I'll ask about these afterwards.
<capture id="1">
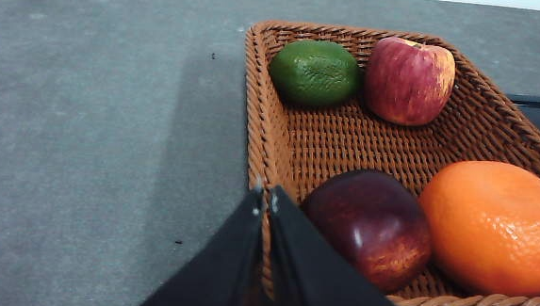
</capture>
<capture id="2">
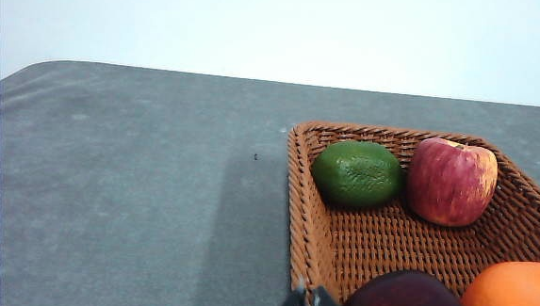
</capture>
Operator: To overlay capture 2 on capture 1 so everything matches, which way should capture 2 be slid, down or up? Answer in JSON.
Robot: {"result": "up"}
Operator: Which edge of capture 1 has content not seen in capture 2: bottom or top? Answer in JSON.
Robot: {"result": "bottom"}
